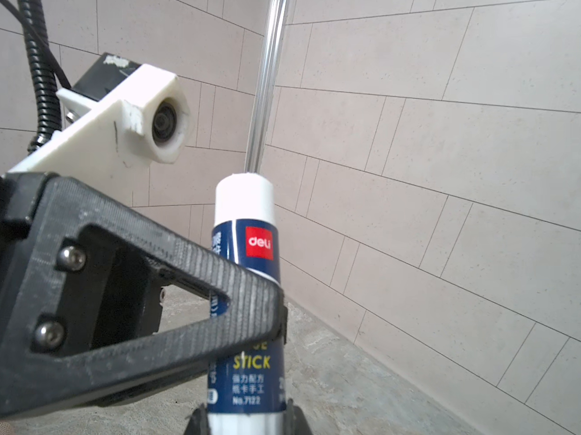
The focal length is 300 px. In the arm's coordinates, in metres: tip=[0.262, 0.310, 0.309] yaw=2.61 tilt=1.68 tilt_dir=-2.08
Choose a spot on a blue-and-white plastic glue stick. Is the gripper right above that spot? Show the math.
Blue-and-white plastic glue stick: pixel (245, 379)
Spot straight below the gripper: (245, 426)
Error right in the picture ≈ -0.003 m
Error up in the picture ≈ -0.001 m
Picture right, in the arm's axes = (cos(yaw), sin(yaw)) = (cos(2.61), sin(2.61)) = (-0.862, 0.507)
Picture up, in the arm's axes = (-sin(yaw), cos(yaw)) = (-0.507, -0.862)
Move = error right × picture right + error up × picture up = -0.003 × (-0.862, 0.507) + (-0.001) × (-0.507, -0.862) = (0.003, -0.001) m
Target = tip + move = (0.262, 0.310) + (0.003, -0.001) = (0.265, 0.309) m
Distance to move = √(0.003² + (-0.001)²) = 0.003 m
Lined up (within 0.02 m)? 0.003 < 0.02, so yes
